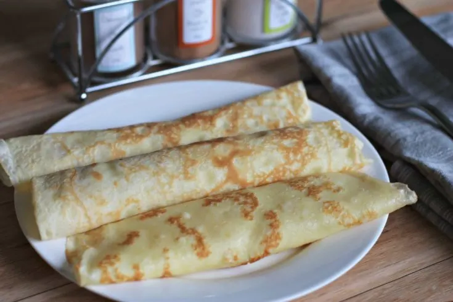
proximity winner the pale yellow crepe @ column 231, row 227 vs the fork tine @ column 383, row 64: The pale yellow crepe
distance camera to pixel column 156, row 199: 58.4 cm
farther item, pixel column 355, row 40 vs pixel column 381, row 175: Pixel column 355, row 40
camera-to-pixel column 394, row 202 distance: 59.4 cm
